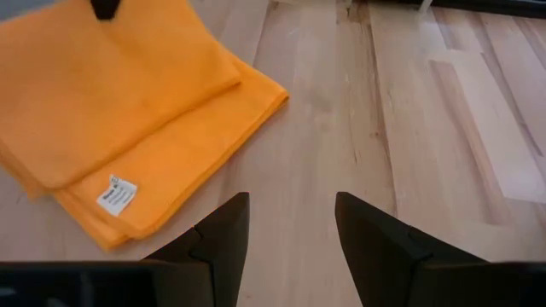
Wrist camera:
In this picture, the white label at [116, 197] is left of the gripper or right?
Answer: left
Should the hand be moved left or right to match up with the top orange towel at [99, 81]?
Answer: left
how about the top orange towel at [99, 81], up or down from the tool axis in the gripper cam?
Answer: up
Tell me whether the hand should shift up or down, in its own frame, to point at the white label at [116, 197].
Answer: down
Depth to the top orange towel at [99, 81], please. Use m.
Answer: 0.215 m
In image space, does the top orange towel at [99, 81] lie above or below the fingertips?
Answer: above
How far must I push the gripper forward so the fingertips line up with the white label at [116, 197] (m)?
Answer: 0.076 m
